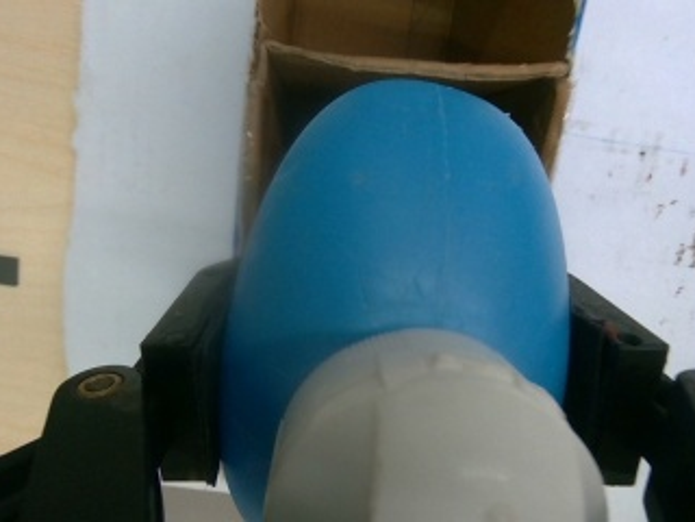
Give me the depth of the bottle at 405,238. Measure in metres.
=> 0.065
Which is farther out, the pale grey cap at 424,433 or the box at 359,27?
=> box
What depth would a depth sensor at the camera report for the point at 620,27? Measure in metres.
=> 0.307
